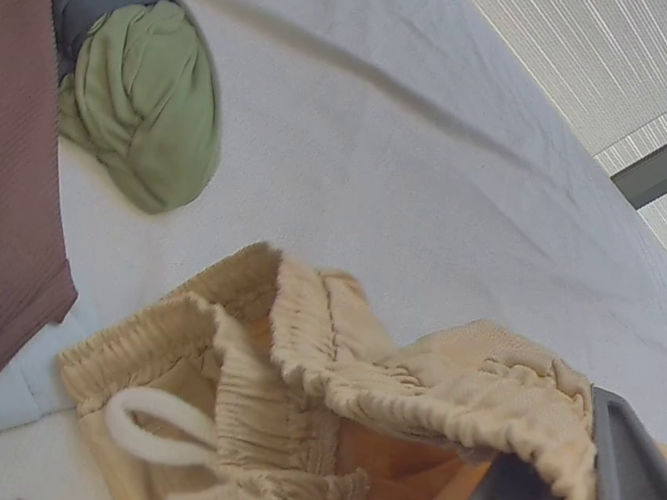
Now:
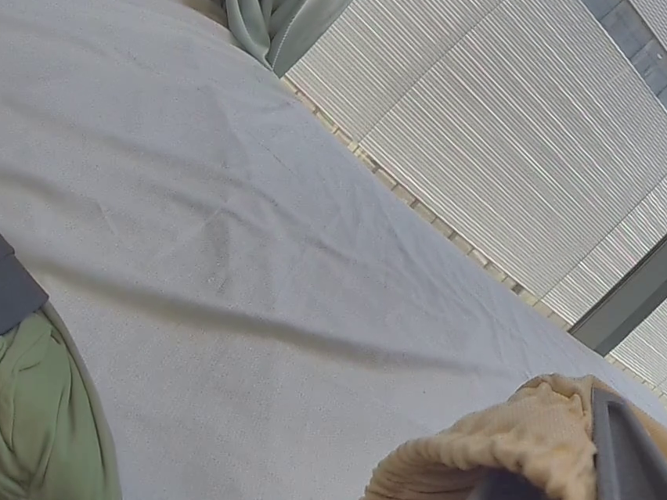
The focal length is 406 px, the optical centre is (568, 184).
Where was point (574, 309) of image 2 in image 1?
[611, 168]
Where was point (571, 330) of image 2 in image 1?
[612, 177]
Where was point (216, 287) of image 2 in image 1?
[323, 28]
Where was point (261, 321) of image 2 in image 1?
[357, 65]
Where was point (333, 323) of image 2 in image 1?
[416, 87]
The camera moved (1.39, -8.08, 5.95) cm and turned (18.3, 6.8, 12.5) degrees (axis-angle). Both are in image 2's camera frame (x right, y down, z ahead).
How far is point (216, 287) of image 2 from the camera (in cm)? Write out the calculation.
In image 1: (323, 28)
Lens distortion: too large to triangulate
Estimated depth ≈ 30.9 cm
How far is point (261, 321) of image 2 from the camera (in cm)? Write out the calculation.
In image 1: (357, 65)
Lens distortion: too large to triangulate
Estimated depth ≈ 33.2 cm
